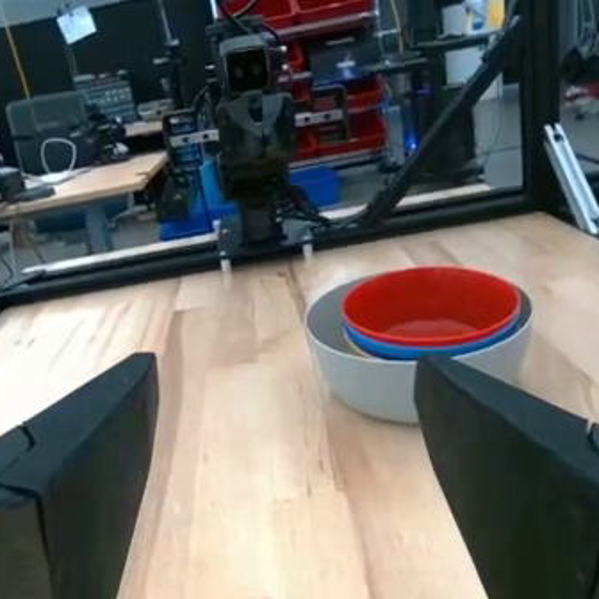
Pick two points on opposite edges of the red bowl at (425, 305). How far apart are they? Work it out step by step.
Real size: about 12.0 cm
Opposite edges: (343, 307), (519, 307)
Apparent size = 519 - 343 = 176 px
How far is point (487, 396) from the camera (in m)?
0.085
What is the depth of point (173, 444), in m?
0.421
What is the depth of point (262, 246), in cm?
75.7
